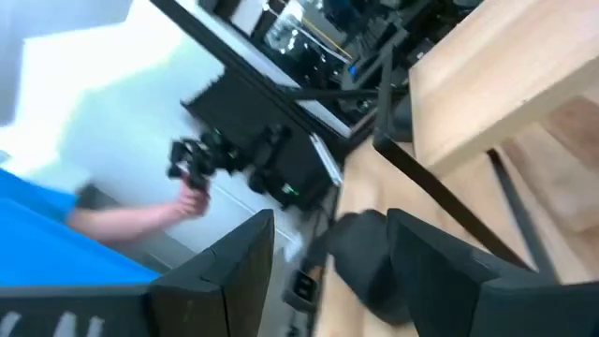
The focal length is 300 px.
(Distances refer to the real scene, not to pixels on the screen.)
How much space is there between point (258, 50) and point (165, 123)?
1.418 metres

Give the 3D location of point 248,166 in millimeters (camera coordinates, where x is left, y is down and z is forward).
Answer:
(176, -8, 943)

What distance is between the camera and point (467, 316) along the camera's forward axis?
63mm

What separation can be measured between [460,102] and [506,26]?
72 mm

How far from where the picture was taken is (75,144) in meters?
2.980

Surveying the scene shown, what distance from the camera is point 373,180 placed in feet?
1.895

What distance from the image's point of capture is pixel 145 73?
128.18 inches

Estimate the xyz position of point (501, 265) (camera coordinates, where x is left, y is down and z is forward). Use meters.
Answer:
(-0.043, 0.021, 0.065)

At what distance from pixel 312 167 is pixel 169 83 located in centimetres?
297.2

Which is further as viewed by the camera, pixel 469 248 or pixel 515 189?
pixel 515 189

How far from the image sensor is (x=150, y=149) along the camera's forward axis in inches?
120.43

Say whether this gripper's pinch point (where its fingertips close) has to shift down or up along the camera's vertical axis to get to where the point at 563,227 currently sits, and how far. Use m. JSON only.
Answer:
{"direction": "down", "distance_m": 0.027}

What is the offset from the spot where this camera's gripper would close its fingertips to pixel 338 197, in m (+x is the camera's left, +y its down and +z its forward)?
(-0.063, 0.044, 0.569)

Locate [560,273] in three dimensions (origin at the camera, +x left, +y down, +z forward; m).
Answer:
(-0.180, 0.074, 0.213)

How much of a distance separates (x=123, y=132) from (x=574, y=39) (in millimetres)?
3464

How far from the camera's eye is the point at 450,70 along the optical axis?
0.241 m

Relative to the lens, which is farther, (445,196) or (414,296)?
(445,196)

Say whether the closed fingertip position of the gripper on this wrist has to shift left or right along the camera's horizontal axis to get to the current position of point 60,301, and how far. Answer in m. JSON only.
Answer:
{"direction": "left", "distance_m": 0.039}

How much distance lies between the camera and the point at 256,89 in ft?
2.480

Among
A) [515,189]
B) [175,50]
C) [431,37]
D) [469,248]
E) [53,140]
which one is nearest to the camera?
[469,248]

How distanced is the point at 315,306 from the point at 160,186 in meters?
3.039

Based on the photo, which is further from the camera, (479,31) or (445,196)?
(479,31)

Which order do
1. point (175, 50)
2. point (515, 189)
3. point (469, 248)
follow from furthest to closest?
1. point (175, 50)
2. point (515, 189)
3. point (469, 248)

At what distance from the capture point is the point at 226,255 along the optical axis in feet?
0.230

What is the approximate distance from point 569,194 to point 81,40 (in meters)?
3.995

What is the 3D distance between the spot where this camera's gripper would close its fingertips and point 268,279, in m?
0.031

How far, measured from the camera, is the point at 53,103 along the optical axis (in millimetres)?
2888
